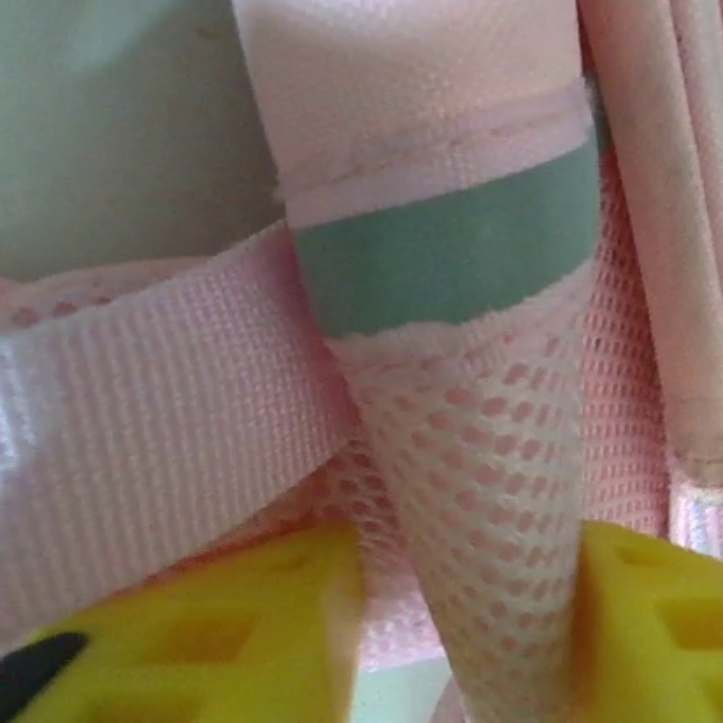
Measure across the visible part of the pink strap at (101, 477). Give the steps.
Real size ≈ 2.7 cm
Opposite edges: (52, 321), (135, 582)
Size in pixels = √((135 − 52)² + (582 − 321)²) = 274 px
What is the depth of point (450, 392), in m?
0.065
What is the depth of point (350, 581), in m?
0.084
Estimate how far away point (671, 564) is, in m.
0.077
